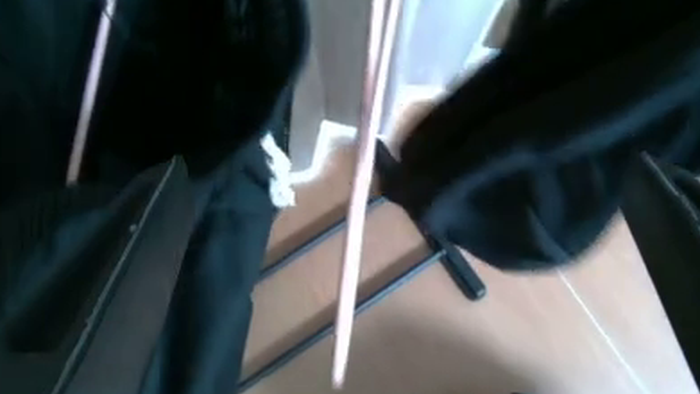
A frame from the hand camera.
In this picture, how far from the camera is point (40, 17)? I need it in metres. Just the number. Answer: 0.238
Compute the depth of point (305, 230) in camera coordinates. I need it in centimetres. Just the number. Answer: 125.9
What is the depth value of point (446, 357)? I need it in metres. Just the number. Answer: 1.188
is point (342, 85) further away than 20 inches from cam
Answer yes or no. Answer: yes
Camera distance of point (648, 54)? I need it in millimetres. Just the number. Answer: 306
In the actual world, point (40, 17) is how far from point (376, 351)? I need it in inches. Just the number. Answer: 41.1
